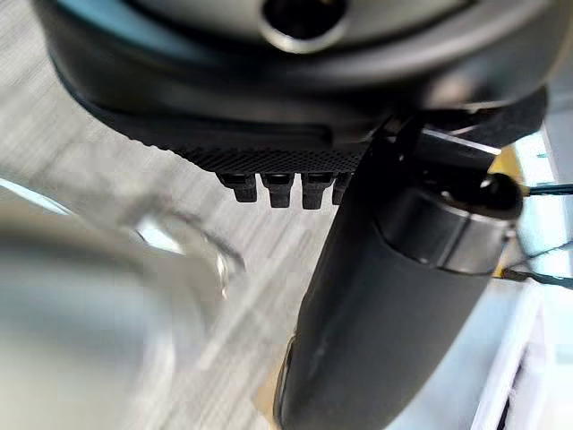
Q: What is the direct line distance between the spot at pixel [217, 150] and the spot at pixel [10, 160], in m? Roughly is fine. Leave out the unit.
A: 0.60
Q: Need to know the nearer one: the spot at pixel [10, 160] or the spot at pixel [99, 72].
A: spot at pixel [99, 72]
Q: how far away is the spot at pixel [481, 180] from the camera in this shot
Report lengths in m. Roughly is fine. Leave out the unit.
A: 0.06
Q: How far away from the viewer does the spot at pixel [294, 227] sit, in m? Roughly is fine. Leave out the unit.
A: 0.79
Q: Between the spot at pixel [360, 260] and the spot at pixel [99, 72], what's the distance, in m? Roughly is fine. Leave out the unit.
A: 0.06
